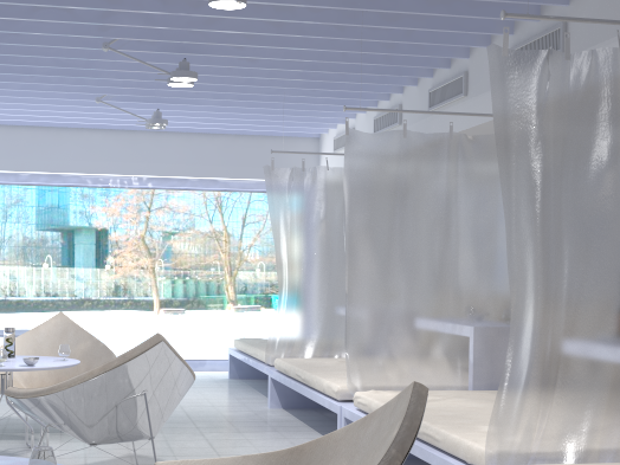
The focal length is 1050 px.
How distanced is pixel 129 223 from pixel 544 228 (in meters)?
9.10

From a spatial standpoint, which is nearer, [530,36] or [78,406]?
[78,406]

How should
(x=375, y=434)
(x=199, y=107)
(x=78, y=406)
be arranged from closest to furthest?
(x=375, y=434) → (x=78, y=406) → (x=199, y=107)

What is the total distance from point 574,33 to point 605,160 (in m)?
1.89

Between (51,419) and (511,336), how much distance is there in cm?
229

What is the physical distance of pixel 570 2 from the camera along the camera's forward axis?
5.57 m

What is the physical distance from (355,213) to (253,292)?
270 inches

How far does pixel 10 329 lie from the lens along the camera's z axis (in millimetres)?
5696

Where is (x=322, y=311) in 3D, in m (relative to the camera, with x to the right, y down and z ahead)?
(0.10, 0.62, 8.12)

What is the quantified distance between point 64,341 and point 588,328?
4089mm

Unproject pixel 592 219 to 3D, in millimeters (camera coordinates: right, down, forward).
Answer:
(1019, -44, 3838)

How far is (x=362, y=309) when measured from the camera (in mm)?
5941

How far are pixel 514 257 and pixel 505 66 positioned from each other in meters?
0.68

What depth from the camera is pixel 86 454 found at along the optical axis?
19.1ft

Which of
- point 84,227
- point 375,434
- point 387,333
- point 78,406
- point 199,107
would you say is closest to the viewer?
point 375,434

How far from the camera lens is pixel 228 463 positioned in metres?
3.16

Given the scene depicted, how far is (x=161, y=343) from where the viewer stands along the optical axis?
15.8ft

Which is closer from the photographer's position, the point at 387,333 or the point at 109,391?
the point at 109,391

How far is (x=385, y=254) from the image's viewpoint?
5.97m

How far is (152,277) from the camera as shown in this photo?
12.4 metres

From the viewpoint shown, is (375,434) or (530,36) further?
(530,36)

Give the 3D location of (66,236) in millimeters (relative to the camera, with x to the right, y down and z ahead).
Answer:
(-2836, 43, 12197)

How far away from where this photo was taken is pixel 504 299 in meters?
6.11
